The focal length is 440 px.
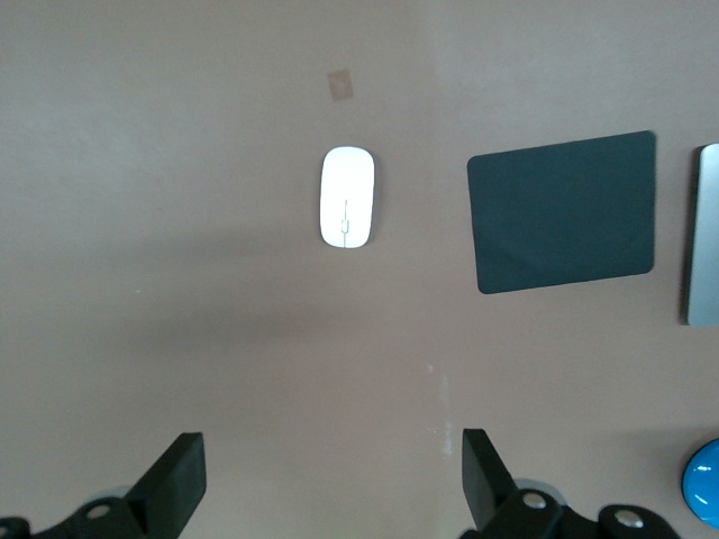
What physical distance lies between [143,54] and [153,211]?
169 mm

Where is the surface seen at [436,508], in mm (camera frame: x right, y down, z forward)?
(102, 326, 603)

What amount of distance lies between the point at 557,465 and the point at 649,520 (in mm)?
566

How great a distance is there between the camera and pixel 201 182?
19.61 inches

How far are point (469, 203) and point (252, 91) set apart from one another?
0.270m

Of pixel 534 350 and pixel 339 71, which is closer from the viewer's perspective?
pixel 339 71

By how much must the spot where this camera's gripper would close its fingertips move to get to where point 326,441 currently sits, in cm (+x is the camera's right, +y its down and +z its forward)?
(-3.9, 16.2, 41.6)

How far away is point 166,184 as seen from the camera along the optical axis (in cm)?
50.0

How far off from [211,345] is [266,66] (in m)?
0.336

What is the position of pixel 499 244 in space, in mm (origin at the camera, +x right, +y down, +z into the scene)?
(158, -35, 506)

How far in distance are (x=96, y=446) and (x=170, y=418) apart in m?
0.119

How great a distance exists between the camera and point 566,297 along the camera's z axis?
0.520m

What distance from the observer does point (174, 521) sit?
0.127 meters

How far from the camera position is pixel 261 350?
54.9 cm

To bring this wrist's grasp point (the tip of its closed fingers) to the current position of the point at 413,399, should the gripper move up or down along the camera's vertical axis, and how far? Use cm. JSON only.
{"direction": "down", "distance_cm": 9.9}

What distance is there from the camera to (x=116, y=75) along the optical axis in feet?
1.545

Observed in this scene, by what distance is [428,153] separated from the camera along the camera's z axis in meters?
0.484

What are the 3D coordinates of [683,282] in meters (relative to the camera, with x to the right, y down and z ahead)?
(0.380, 0.010, 0.512)

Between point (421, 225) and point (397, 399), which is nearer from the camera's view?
point (421, 225)

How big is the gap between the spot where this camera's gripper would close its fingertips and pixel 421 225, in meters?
0.369

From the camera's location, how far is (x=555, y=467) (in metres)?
0.582

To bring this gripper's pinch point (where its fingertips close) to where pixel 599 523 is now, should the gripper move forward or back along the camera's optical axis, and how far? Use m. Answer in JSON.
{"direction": "back", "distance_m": 0.065}

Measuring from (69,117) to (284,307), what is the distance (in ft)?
1.058

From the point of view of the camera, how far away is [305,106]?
474mm

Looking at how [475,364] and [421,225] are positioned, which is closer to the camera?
[421,225]
